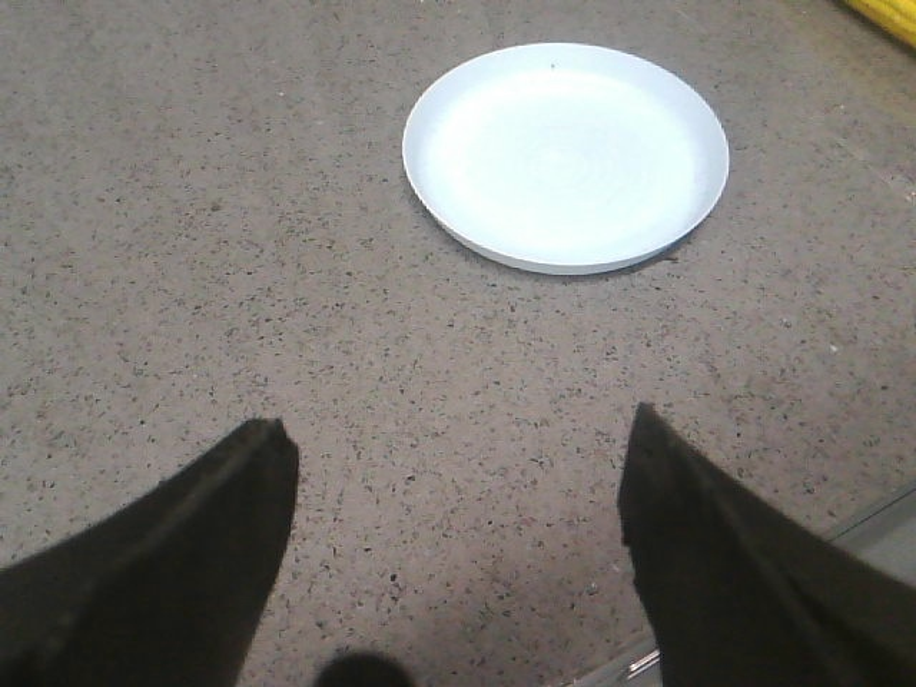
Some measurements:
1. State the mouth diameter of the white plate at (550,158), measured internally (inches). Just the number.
6.9
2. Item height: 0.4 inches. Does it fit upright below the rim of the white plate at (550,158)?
yes
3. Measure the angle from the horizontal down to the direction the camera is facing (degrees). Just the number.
57
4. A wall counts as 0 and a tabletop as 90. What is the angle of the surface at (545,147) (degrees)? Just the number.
89
